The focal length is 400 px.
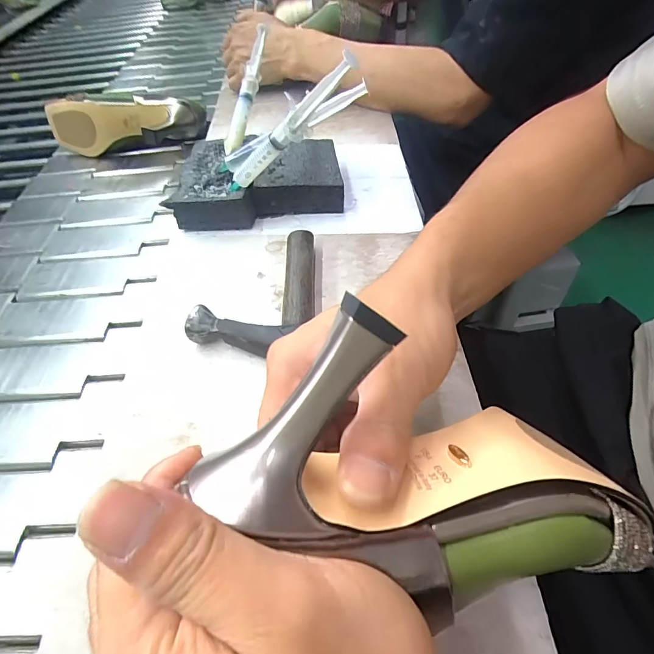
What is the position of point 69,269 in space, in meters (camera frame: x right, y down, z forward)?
(-0.304, -0.068, 0.473)

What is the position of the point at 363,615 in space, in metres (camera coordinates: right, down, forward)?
(0.010, 0.077, 0.107)

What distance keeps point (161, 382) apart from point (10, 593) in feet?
0.533

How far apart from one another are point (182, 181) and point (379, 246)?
209mm

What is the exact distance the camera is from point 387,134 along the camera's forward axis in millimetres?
507

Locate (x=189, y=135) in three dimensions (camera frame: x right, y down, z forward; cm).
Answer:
(-21.9, -30.5, 64.0)

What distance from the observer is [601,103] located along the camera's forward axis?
0.913 ft

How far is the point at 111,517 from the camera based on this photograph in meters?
0.102

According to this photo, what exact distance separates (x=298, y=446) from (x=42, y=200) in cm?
63.5

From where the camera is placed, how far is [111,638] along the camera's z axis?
104 mm

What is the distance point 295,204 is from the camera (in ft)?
1.317

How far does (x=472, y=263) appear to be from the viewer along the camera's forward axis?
0.743ft

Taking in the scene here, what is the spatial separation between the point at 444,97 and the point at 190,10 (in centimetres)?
126.0

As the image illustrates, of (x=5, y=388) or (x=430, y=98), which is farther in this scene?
(x=430, y=98)

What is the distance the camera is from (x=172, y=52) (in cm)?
102.3

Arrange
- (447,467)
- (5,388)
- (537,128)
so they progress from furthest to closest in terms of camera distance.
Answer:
(5,388)
(537,128)
(447,467)

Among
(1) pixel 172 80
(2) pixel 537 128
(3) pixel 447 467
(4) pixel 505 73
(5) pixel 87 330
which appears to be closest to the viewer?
(3) pixel 447 467

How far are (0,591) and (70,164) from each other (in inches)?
24.39

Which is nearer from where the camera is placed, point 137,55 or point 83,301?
point 83,301

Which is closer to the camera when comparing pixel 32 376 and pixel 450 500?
pixel 450 500

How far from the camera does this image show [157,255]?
47.8cm

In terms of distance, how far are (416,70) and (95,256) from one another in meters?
0.459

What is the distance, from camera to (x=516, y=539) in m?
0.147
